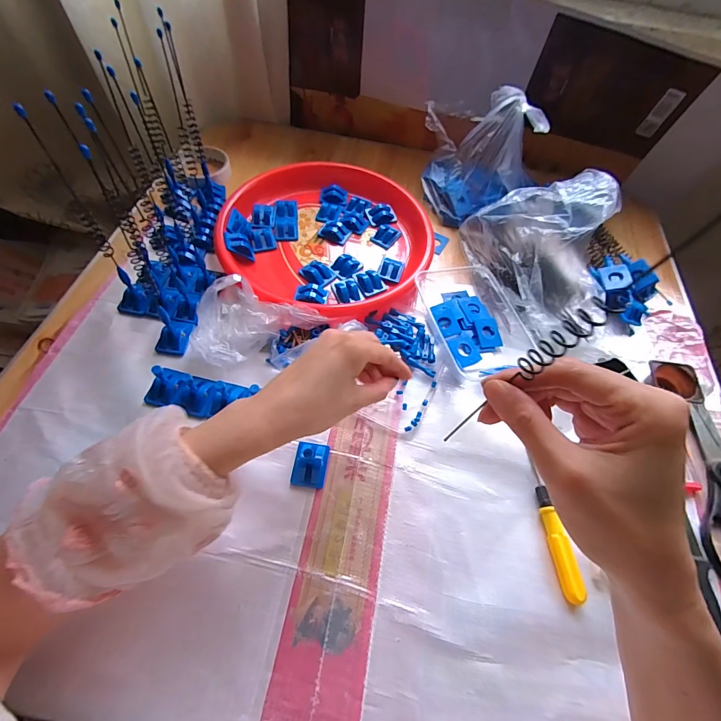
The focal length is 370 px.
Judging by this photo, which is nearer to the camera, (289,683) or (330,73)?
(289,683)

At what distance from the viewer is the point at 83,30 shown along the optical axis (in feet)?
1.998

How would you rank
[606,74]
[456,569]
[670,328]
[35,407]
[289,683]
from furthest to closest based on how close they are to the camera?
1. [606,74]
2. [670,328]
3. [35,407]
4. [456,569]
5. [289,683]

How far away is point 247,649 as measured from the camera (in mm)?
307

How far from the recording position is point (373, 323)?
47.7 centimetres

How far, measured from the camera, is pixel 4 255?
0.978m

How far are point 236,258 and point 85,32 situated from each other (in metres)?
0.494

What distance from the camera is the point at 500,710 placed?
0.976 ft

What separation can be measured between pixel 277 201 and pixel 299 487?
436 mm

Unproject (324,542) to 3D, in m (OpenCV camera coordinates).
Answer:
(-0.034, 0.171, 0.351)

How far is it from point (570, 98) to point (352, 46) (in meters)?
0.374

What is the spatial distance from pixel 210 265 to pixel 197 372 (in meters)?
0.176

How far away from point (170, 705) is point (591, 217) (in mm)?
623

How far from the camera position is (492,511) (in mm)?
376

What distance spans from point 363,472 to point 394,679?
0.168m

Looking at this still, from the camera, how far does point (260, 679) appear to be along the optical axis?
0.297 meters

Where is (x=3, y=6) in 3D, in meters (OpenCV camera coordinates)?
(-0.635, -0.630, 0.662)

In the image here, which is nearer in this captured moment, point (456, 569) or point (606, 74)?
point (456, 569)

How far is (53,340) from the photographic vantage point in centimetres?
43.6

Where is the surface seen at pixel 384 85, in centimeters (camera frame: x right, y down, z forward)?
(4.2, -48.5, 65.8)

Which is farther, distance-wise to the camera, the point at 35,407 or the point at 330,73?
the point at 330,73

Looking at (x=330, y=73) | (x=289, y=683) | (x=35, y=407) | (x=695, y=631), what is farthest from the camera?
(x=330, y=73)

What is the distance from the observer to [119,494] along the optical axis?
0.747 ft
